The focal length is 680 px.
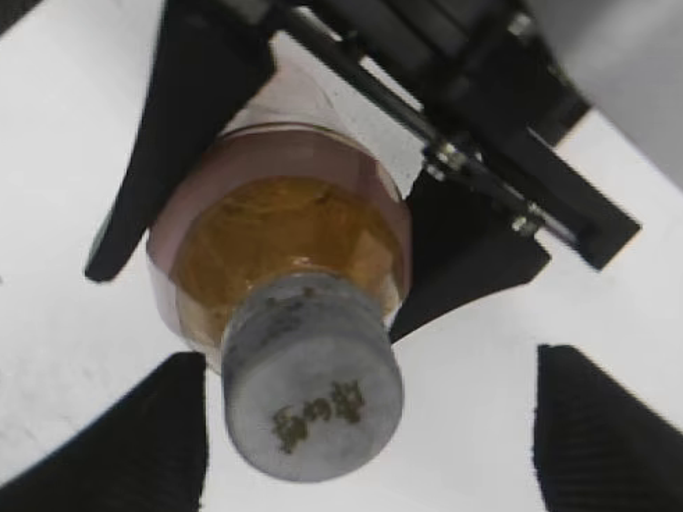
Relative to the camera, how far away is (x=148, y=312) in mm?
328

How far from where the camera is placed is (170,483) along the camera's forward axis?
0.331ft

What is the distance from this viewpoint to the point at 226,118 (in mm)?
145

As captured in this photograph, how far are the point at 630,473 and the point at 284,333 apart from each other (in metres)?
0.054

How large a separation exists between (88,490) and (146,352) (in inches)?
10.37

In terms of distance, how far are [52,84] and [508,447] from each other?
0.996 feet

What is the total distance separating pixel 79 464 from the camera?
85 mm

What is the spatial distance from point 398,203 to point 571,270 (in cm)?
23.7

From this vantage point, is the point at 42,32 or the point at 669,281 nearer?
the point at 42,32

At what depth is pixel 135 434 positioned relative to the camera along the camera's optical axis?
91 millimetres

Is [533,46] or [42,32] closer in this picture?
[533,46]

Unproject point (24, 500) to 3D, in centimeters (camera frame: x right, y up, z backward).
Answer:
(-3.5, -2.7, -7.8)

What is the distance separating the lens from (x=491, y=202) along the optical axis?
168 mm

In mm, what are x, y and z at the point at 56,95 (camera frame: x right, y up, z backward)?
(-117, 66, -292)

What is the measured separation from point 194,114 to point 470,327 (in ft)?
0.838

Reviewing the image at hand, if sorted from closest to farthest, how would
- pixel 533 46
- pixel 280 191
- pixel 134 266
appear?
pixel 533 46
pixel 280 191
pixel 134 266

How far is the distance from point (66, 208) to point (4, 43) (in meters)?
0.069

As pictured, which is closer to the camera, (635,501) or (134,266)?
(635,501)

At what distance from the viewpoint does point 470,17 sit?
0.414ft

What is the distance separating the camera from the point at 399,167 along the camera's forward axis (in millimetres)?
330

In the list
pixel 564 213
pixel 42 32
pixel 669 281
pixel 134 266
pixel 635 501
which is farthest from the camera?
pixel 669 281

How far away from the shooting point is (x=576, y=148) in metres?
0.347

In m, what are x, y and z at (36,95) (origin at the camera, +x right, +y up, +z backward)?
(-0.124, 0.066, -0.290)
